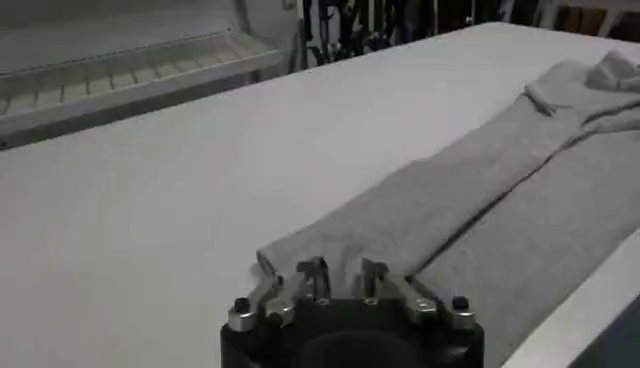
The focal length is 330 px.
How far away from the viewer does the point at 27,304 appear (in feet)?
0.896

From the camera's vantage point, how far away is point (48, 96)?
84.1 centimetres

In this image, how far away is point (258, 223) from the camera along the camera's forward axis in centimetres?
32.0

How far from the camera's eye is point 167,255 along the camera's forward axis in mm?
300

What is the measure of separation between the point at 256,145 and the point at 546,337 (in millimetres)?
356

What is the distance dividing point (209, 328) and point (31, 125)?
2.740ft

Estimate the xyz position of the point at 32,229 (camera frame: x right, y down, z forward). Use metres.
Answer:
(-0.303, 0.047, 0.346)

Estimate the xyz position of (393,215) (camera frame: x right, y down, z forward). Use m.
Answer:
(0.070, 0.028, 0.307)

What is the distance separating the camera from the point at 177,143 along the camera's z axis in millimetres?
460

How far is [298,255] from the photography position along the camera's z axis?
0.265 m

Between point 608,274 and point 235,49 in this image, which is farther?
point 235,49

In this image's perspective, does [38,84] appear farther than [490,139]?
Yes

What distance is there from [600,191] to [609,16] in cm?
215.2

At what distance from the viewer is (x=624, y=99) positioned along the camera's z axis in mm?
424

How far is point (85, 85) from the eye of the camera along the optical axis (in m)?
0.886

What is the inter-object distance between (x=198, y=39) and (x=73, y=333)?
1.114 meters

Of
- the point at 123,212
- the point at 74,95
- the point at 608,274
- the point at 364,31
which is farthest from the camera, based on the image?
the point at 364,31

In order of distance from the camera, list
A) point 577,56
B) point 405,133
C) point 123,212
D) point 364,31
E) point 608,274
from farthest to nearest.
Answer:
point 364,31, point 577,56, point 405,133, point 123,212, point 608,274

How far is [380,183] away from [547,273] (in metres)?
0.162

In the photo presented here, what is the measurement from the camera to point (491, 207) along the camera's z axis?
12.54 inches

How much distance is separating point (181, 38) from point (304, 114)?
35.08 inches

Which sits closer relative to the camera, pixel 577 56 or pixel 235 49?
pixel 577 56

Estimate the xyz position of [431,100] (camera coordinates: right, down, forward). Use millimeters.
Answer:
(169, -127, 492)
